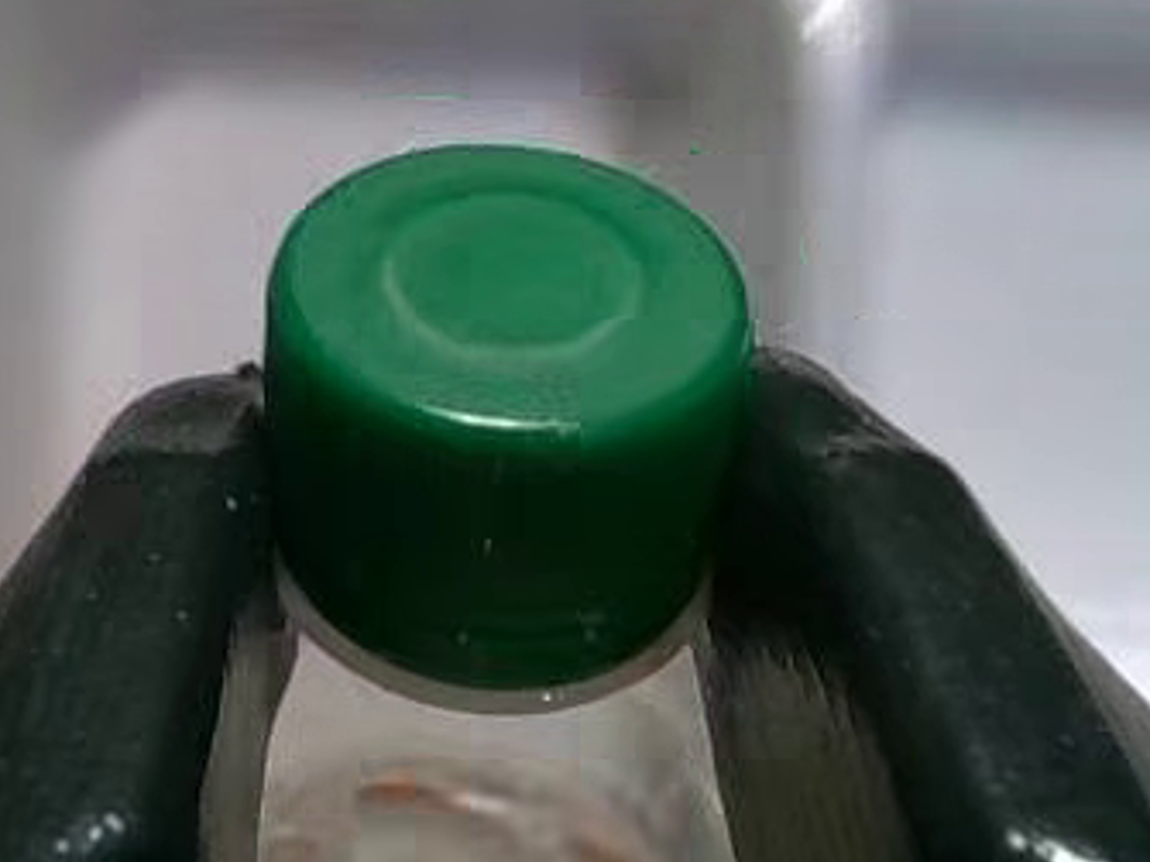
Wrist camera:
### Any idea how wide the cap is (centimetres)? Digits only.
2.8

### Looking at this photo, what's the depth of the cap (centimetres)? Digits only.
7.7

